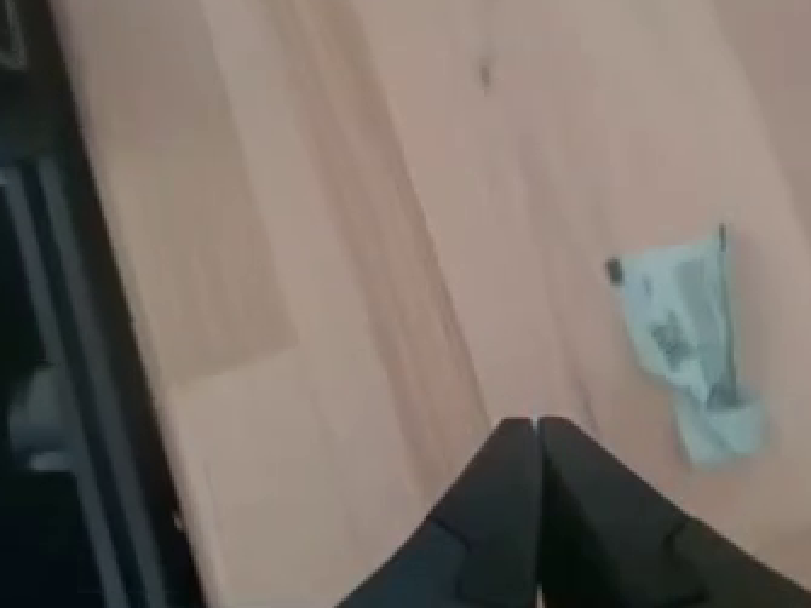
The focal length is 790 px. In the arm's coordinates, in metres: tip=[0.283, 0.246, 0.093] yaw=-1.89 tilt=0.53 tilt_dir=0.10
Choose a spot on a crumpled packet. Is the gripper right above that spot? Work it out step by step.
Crumpled packet: at (688, 342)
Spot straight below the gripper: (591, 444)
Error right in the picture ~ 0.025 m
Error up in the picture ~ 0.025 m
Picture right, in the arm's axes = (cos(yaw), sin(yaw)) = (cos(-1.89), sin(-1.89)) = (-0.314, -0.949)
Picture up, in the arm's axes = (-sin(yaw), cos(yaw)) = (0.949, -0.314)
Move = error right * picture right + error up * picture up = 0.025 * (-0.314, -0.949) + 0.025 * (0.949, -0.314) = (0.016, -0.032) m
Goal = tip + move = (0.283, 0.246) + (0.016, -0.032) = (0.299, 0.214) m
Length of the move = sqrt(0.016**2 + (-0.032)**2) = 0.036 m
Lined up (within 0.02 m)? 0.036 >= 0.02, so no
